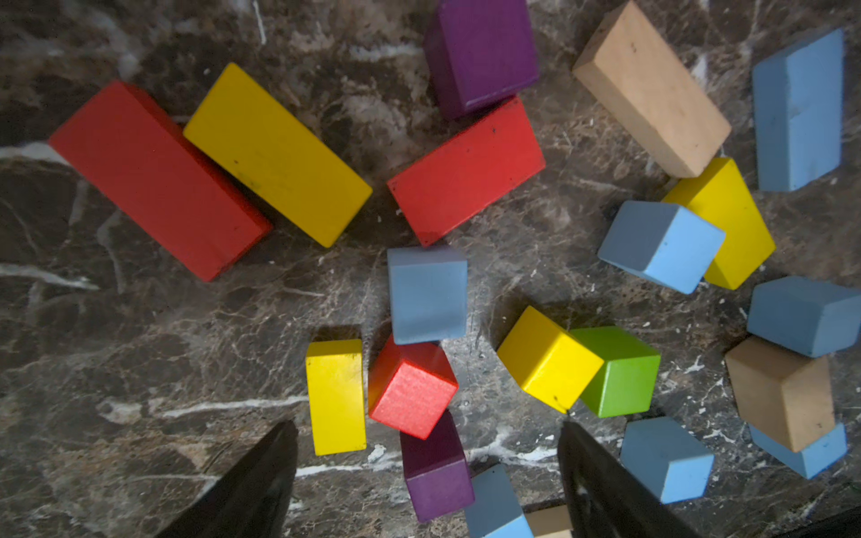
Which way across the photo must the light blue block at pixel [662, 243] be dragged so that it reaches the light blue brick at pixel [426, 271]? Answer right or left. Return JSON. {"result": "left"}
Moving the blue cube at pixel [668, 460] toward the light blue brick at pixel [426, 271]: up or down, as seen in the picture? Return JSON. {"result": "up"}
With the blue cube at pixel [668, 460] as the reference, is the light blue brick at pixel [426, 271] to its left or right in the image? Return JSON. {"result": "left"}
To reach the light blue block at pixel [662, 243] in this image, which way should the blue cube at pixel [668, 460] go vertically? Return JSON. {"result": "up"}
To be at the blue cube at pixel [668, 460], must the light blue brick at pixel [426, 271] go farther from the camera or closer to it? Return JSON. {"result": "farther"}
